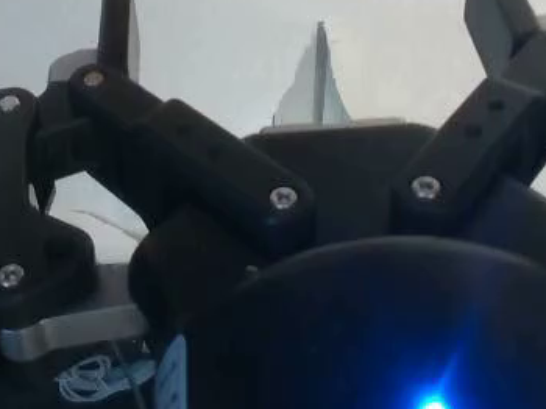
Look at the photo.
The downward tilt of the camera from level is 37 deg.
